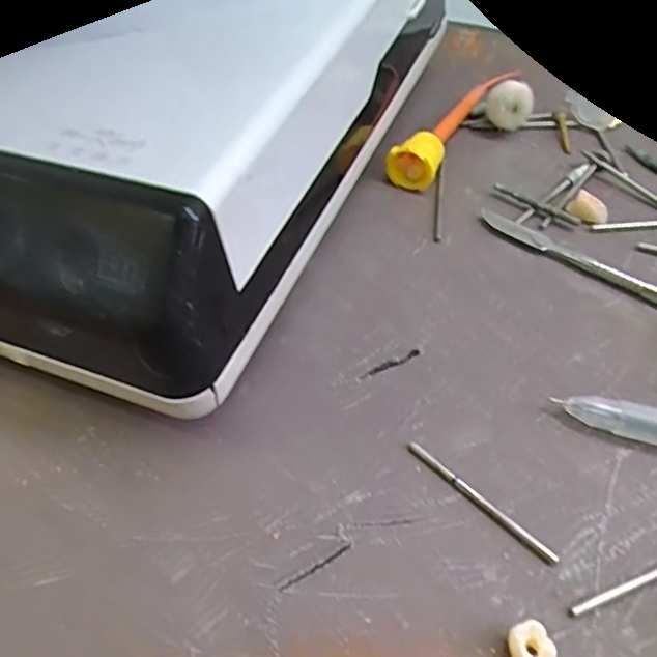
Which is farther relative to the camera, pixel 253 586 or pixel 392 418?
pixel 392 418

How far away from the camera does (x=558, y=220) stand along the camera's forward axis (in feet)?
0.694

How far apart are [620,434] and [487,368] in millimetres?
38

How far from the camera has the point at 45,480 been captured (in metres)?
0.164

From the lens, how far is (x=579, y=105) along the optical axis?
0.790 ft

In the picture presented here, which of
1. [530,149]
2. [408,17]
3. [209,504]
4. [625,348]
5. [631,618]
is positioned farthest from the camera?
[530,149]

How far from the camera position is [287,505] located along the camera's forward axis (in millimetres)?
156

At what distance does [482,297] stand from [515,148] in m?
0.079

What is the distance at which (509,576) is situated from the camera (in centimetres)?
14.3

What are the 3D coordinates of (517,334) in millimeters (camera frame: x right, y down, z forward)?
(57, 2, 184)

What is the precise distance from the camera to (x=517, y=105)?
23.4 cm

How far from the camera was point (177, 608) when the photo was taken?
0.142 metres

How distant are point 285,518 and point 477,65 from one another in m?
0.225

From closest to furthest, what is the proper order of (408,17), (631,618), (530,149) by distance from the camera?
(631,618) → (408,17) → (530,149)

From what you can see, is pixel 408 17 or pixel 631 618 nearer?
pixel 631 618

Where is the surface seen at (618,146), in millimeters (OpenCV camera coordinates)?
(110, -69, 234)

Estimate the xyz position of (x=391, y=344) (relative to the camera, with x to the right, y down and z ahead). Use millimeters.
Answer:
(19, 5, 185)

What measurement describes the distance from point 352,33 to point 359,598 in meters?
0.150

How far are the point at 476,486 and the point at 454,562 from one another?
2.0 cm

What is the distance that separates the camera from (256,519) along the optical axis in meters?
0.153

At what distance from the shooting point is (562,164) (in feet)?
0.757

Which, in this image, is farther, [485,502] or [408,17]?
[408,17]

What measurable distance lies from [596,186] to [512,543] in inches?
5.34
